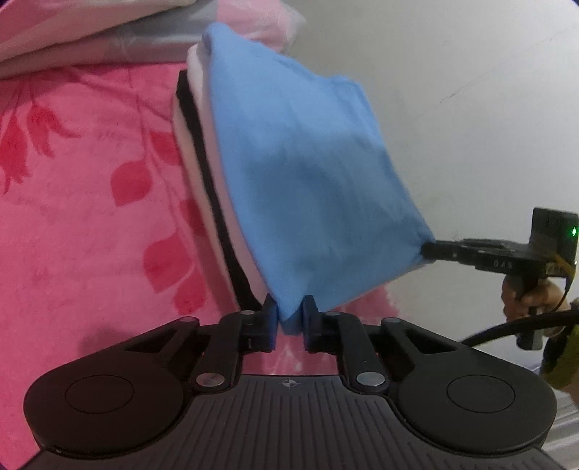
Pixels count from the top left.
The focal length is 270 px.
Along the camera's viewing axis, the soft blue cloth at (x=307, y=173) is 20 centimeters out.
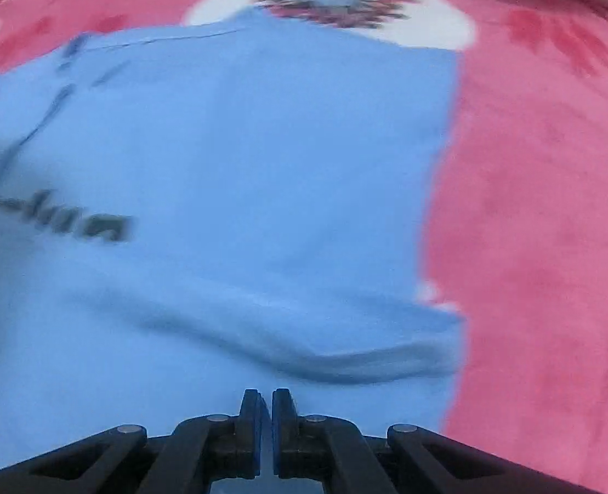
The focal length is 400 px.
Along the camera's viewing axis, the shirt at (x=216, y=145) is 23 centimeters out.
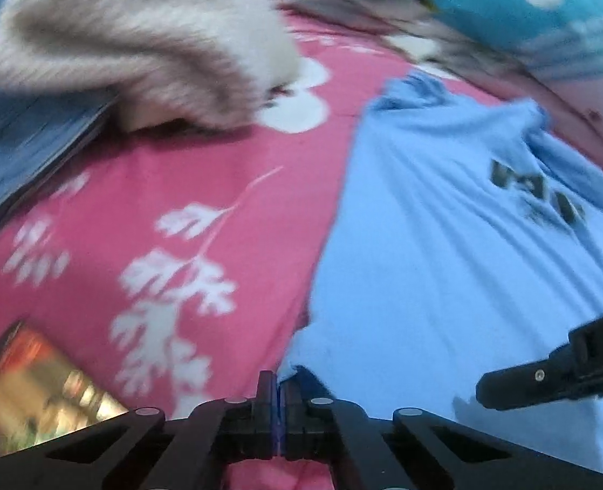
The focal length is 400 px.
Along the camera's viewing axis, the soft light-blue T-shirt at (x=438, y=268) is 24 centimeters out.
